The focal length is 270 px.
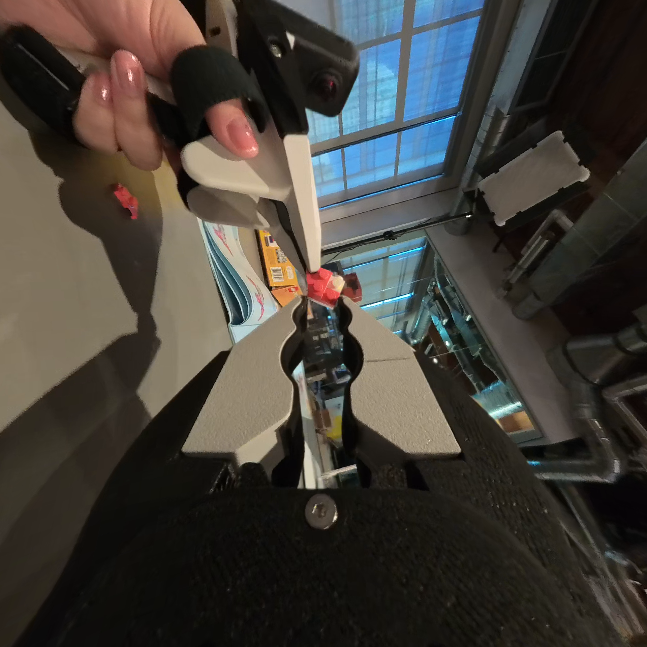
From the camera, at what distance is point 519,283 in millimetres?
2958

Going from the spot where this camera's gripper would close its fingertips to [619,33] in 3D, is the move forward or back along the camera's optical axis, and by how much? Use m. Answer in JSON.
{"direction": "forward", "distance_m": 1.811}

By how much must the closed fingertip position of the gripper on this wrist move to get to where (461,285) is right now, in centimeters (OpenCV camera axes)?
(165.8, -44.2, 310.8)

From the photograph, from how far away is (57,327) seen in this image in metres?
0.113

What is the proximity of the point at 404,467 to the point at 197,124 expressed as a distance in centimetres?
15.4

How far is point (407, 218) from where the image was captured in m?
3.668

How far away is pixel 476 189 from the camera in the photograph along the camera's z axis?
1.076m

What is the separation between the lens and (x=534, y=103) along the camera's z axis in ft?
7.144

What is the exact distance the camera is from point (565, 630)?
0.038 meters

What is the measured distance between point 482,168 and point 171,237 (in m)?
1.193

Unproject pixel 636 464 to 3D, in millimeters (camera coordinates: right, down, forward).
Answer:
(2701, 1213, 2341)

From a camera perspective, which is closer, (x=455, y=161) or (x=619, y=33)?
(x=619, y=33)

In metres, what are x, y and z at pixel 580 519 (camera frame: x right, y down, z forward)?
(2.482, 1.890, 2.619)

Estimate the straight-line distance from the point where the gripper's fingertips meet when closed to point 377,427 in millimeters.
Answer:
94

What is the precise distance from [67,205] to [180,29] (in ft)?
0.314

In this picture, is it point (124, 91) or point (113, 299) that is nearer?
point (124, 91)

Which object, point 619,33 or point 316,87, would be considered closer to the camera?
point 316,87

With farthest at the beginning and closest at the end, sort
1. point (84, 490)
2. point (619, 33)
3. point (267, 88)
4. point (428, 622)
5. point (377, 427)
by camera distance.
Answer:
point (619, 33)
point (267, 88)
point (84, 490)
point (377, 427)
point (428, 622)

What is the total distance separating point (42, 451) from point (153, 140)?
14.3 centimetres

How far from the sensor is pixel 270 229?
16.0 centimetres

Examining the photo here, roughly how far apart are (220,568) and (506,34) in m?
3.903

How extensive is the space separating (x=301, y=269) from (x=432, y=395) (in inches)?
3.88

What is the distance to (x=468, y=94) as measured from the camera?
2.828 m

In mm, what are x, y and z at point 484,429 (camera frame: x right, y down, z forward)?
(41, 27, 69)

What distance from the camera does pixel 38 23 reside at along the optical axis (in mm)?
111

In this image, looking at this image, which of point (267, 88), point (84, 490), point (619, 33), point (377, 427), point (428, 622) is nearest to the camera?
point (428, 622)

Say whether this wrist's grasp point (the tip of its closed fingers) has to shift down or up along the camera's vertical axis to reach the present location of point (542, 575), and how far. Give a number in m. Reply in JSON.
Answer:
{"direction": "down", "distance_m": 0.054}
